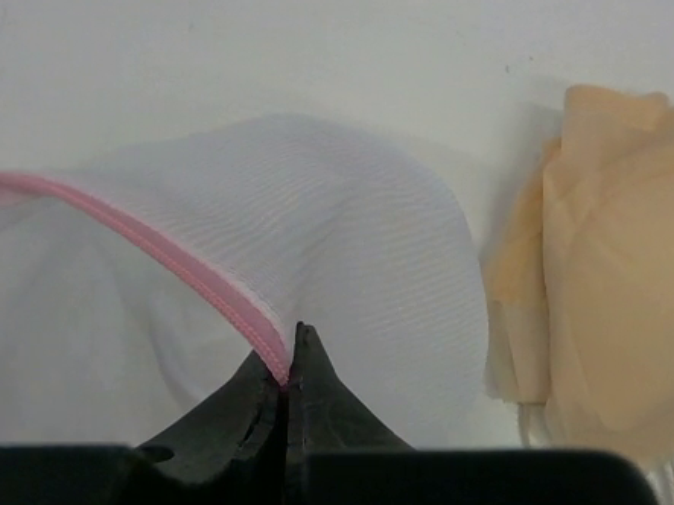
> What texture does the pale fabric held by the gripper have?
It has a fine, mesh-like texture with faint ridged lines.
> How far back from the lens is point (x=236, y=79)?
Approximately 14 inches
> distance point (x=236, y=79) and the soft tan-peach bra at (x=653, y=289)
Approximately 9 inches
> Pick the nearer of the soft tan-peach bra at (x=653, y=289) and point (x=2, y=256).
The soft tan-peach bra at (x=653, y=289)
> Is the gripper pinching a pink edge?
Yes, the dark gripper tips are closed on a pink edge.
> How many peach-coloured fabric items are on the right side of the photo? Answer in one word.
One
